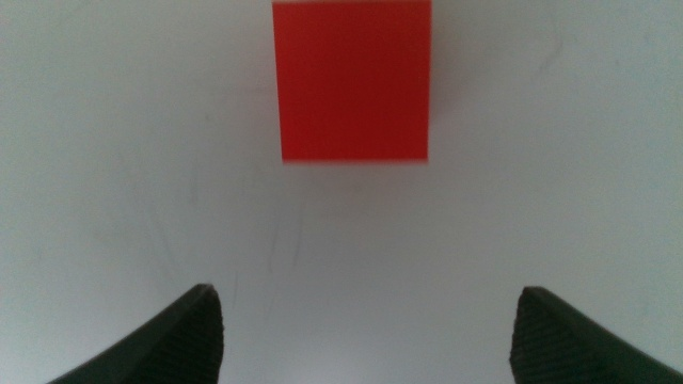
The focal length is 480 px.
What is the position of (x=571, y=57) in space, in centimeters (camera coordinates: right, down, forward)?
(9.3, -5.4, 19.0)

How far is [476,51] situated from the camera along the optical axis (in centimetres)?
19.2

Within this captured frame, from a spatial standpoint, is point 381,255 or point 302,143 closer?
point 302,143

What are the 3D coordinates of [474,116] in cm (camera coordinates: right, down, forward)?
(5.7, -3.2, 19.8)

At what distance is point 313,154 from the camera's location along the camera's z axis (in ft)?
0.510

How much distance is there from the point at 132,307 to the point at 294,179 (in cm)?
10.0

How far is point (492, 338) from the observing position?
0.221 m

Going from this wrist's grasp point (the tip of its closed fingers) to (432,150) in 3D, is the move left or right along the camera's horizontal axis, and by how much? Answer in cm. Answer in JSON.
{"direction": "right", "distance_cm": 3.4}

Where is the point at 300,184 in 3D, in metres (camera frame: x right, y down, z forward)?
(-0.015, -0.005, 0.210)

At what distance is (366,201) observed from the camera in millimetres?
210

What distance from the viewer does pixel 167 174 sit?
0.699ft

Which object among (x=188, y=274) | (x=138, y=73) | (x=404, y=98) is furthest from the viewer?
(x=188, y=274)

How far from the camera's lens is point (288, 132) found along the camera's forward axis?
15.5 centimetres

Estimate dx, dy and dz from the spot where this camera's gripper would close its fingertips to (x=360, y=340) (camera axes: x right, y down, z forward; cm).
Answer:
(0.5, 3.7, 10.8)

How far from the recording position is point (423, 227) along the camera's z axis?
21.1 centimetres

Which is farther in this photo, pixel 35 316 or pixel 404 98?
pixel 35 316

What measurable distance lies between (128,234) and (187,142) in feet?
0.171

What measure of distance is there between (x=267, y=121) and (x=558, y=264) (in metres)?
0.140

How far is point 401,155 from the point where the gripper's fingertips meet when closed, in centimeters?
5.8

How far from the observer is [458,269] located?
0.704 feet

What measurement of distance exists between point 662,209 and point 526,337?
0.134 metres

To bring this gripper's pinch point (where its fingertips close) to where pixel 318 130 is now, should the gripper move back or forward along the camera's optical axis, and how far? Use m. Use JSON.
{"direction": "forward", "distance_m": 0.035}

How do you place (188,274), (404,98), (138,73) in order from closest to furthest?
1. (404,98)
2. (138,73)
3. (188,274)

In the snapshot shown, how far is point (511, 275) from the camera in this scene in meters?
0.213

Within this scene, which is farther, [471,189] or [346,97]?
[471,189]

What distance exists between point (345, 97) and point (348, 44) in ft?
0.052

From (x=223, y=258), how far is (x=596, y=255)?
0.537 ft
